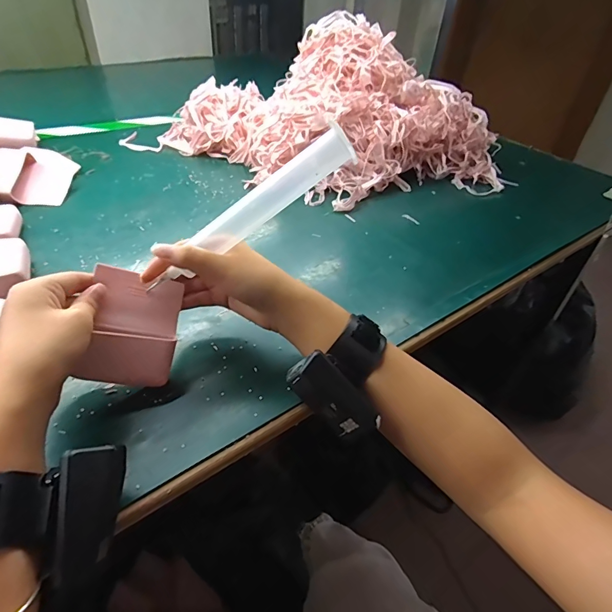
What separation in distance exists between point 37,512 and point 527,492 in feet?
0.970

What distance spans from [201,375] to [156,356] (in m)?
0.045

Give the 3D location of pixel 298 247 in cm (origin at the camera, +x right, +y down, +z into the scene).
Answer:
(-0.9, -7.3, 50.8)

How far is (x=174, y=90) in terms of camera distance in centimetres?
170.9

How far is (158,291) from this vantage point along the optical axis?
345 millimetres

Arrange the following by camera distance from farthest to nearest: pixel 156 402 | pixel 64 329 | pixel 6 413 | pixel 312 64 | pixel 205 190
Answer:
pixel 312 64 → pixel 205 190 → pixel 156 402 → pixel 64 329 → pixel 6 413

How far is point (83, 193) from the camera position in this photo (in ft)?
1.851

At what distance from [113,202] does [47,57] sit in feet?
4.670

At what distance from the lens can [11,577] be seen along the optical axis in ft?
0.670

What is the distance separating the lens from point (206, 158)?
68.2 centimetres

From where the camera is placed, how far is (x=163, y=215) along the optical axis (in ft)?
1.770

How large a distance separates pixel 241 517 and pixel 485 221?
57.9 centimetres

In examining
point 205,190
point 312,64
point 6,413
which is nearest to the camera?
point 6,413

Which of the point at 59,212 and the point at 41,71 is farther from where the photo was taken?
the point at 41,71

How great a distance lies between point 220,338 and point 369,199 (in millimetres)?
345

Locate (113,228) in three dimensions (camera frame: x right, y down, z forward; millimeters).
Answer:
(-238, -96, 507)

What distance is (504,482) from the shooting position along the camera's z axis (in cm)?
27.9

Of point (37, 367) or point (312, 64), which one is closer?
point (37, 367)

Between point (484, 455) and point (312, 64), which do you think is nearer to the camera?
point (484, 455)

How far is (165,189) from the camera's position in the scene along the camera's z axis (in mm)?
594

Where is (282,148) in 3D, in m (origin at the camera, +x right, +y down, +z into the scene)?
(-0.035, -0.233, 0.607)

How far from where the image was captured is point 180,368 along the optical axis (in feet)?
1.170

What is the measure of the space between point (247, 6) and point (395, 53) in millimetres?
1769
